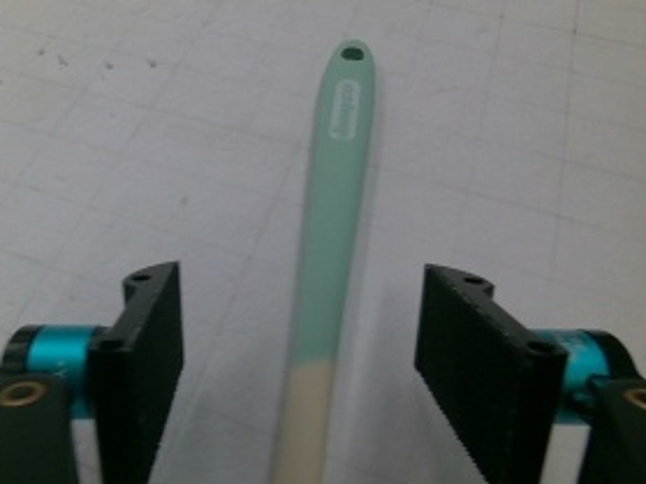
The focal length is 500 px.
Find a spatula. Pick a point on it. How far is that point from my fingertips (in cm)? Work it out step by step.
Where the fingertips would meet: at (295, 311), depth ≈ 11.4 cm
Spatula: at (329, 279), depth ≈ 12.4 cm
Forward = object depth − fingertip depth = 12.4 − 11.4 = 1.0 cm
Right of the fingertips ≈ 0.9 cm
Down from the fingertips ≈ -0.7 cm
Straight-line distance = √(forward² + right² + down²) = √(1.0² + 0.9² + (-0.7)²) = 1.5 cm
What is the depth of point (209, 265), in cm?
12.8
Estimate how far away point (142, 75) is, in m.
0.162
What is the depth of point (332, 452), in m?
0.107
